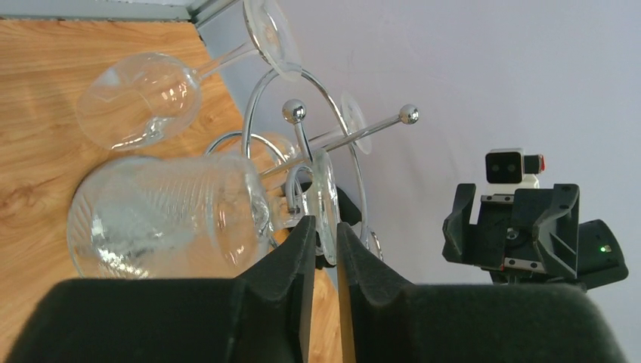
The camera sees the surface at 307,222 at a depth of 134 millimeters.
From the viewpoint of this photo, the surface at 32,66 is 304 millimeters away.
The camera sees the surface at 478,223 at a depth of 380 millimeters.
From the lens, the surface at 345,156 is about 644 millimeters away.
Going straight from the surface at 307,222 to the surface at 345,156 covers 518 millimeters.
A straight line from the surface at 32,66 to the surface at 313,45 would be 390 millimeters long.
